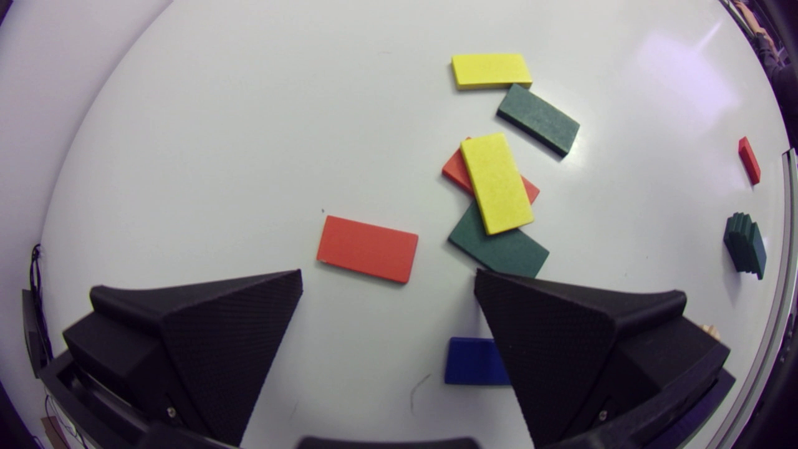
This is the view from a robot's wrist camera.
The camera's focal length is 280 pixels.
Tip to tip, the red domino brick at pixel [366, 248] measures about 4.2 centimeters.
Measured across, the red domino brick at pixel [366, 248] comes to 2.1 centimeters.
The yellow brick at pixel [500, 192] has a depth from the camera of 11.0 centimeters.
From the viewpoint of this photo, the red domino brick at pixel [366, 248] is 12.0 centimeters away.
